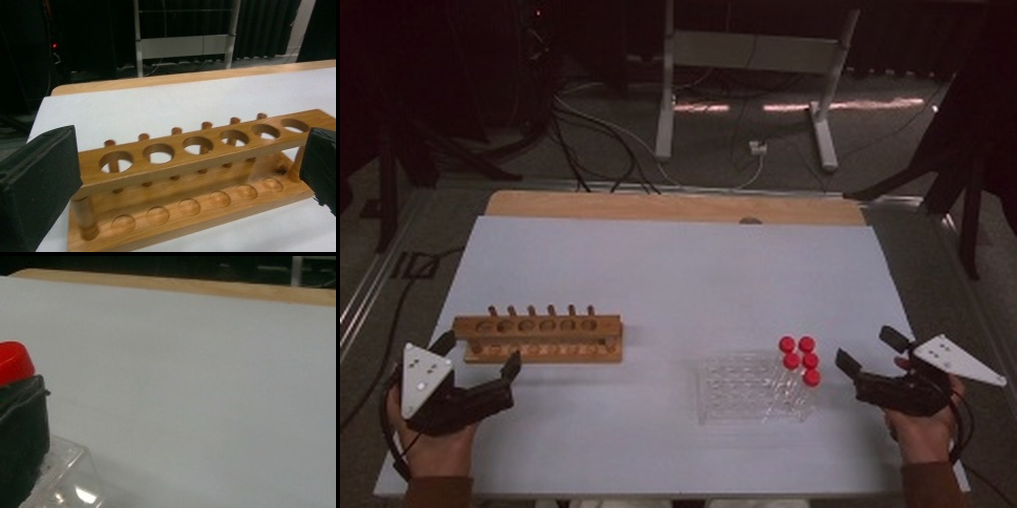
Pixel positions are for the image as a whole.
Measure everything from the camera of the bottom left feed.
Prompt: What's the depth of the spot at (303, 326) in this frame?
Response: 35.3 cm

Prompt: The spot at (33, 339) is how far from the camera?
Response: 41.3 cm

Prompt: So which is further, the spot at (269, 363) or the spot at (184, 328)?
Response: the spot at (184, 328)

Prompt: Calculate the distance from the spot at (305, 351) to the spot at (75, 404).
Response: 21.7 cm

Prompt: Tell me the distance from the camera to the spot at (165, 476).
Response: 22.4 cm

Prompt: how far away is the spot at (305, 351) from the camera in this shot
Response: 31.7 cm

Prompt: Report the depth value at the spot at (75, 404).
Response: 29.8 cm

